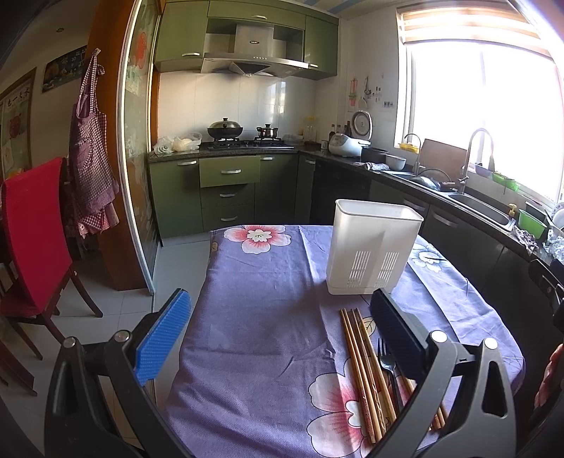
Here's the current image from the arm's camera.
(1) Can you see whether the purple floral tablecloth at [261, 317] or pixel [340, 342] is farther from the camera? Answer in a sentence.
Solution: As for the purple floral tablecloth at [261, 317] and pixel [340, 342], the farther away is the purple floral tablecloth at [261, 317].
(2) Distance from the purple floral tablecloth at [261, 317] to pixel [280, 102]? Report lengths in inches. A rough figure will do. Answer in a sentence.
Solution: The distance of pixel [280, 102] from the purple floral tablecloth at [261, 317] is about 94 inches.
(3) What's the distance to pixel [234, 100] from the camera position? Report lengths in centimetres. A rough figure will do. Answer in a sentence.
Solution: The camera is separated from pixel [234, 100] by 191 centimetres.
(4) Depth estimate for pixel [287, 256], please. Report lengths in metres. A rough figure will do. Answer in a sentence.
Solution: From where the picture was taken, pixel [287, 256] is about 0.47 metres away.
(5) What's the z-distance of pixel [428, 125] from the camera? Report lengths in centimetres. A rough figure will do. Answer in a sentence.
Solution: Seen from the camera, pixel [428, 125] lies at a depth of 127 centimetres.
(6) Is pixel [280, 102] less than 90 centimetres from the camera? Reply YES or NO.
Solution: NO
